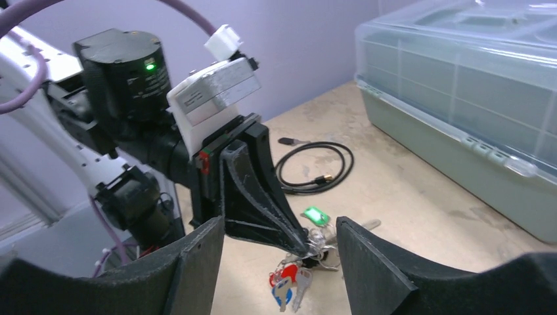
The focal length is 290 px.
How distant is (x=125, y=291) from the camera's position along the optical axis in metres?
0.051

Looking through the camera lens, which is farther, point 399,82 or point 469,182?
point 399,82

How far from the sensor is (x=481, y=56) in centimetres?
30.6

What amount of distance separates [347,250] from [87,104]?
27.6 centimetres

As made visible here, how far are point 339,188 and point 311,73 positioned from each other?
17.73 inches

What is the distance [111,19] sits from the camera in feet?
1.931

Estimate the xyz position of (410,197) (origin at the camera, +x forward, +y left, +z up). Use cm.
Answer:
(44.4, -19.8, -5.6)

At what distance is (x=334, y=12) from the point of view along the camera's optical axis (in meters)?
0.790

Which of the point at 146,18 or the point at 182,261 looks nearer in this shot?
the point at 182,261

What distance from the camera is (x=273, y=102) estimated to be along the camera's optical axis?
82.1 cm

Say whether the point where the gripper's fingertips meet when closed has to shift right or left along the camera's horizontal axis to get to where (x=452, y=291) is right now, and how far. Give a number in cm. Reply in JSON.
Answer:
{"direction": "right", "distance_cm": 2.9}

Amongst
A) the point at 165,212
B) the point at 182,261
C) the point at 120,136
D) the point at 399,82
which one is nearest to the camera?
the point at 182,261

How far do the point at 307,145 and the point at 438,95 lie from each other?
1.010 feet

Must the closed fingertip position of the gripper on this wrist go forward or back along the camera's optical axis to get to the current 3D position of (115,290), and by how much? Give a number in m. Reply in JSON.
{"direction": "back", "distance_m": 0.100}

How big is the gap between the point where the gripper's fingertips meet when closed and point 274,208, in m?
0.097

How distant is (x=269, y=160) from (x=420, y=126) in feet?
0.983

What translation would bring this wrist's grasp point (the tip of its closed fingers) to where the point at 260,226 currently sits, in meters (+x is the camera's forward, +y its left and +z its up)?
(0.107, 0.019, -0.032)

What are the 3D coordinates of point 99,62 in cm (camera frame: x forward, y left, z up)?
(19.8, 12.9, 7.0)

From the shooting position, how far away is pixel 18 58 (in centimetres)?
29.1

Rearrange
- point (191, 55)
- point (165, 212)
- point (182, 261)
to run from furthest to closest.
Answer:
point (191, 55), point (165, 212), point (182, 261)

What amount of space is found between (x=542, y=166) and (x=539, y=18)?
0.181 meters

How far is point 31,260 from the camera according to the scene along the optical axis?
0.589 m

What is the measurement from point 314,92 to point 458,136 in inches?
21.89

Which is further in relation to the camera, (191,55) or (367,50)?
(191,55)

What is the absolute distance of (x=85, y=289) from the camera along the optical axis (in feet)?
0.144

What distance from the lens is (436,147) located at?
43.2 centimetres

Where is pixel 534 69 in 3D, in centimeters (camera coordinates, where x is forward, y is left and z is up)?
(26.0, -23.1, 8.5)
